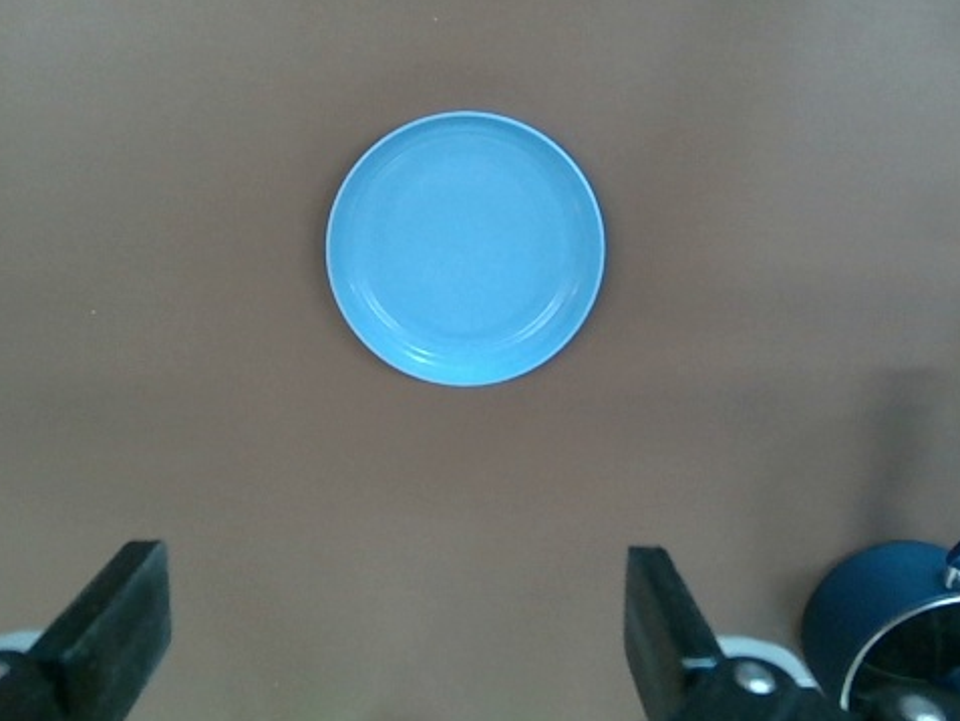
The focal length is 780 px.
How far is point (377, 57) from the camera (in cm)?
54.9
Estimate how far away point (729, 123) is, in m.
0.558
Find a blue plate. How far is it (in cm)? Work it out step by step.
Location: (465, 222)
Endpoints: (329, 268), (602, 229)
Span in the image = sqrt((602 - 329)^2 + (268 - 229)^2) = 276 px
True span ≈ 19.9 cm
Distance = focal length * true span / span in the image = 780 * 19.9 / 276 = 56.2 cm
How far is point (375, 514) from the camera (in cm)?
62.4
